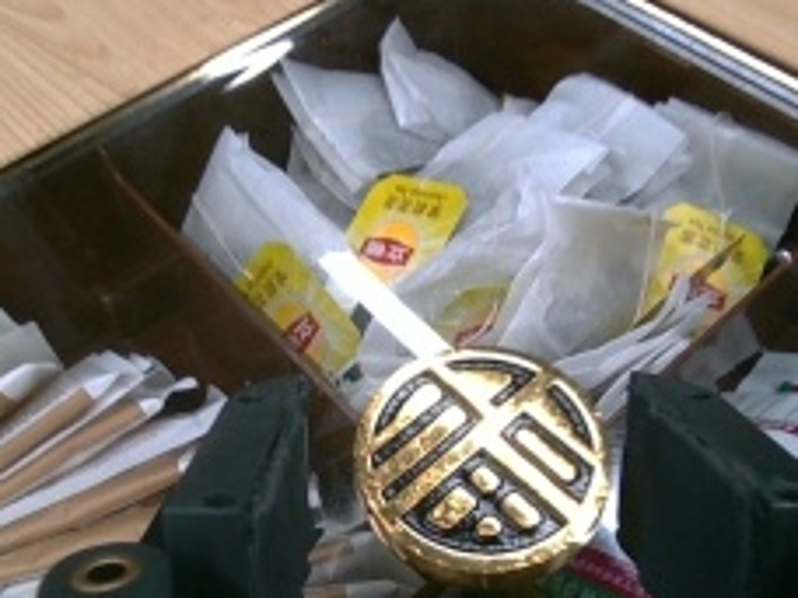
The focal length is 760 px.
[INFO] object width the round embossed token (inches): 1
